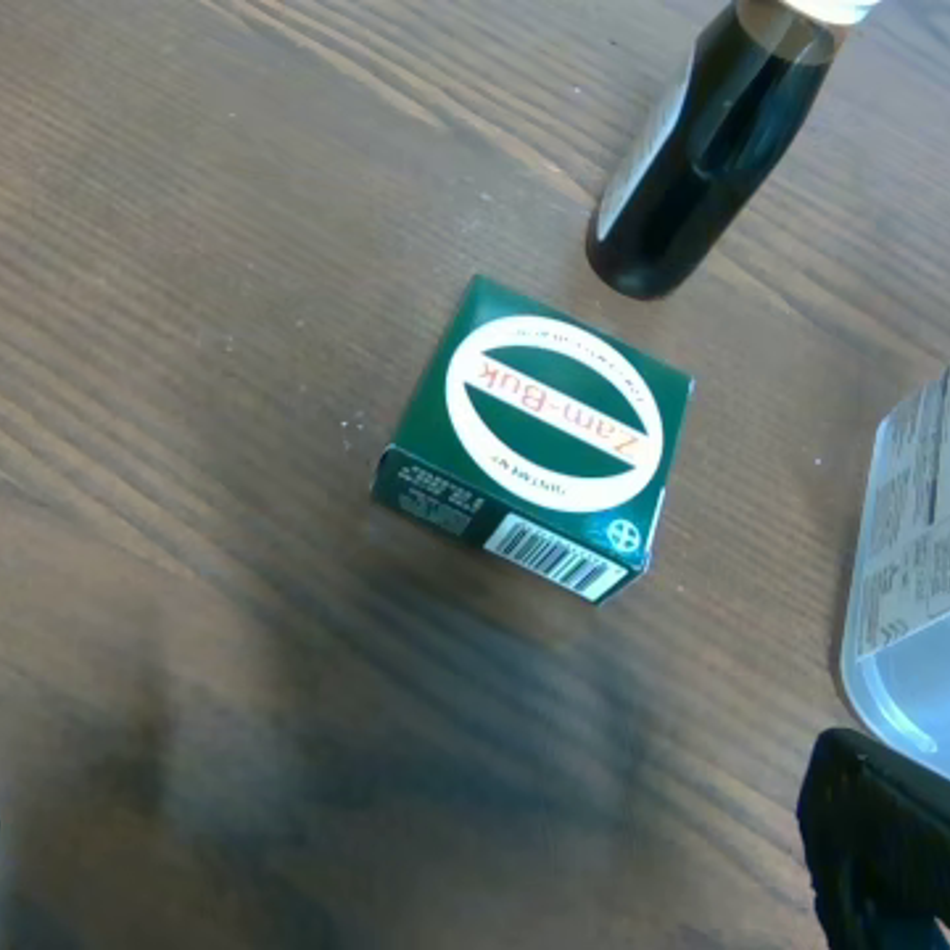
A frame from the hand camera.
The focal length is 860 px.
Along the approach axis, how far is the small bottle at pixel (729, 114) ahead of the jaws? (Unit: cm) ~16.2 cm
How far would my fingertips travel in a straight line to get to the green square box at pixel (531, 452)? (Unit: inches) ~4.6 in
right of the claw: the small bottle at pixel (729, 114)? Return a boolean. true
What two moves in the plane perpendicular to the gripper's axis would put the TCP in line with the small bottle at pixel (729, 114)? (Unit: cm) right 8.9 cm, up 6.0 cm
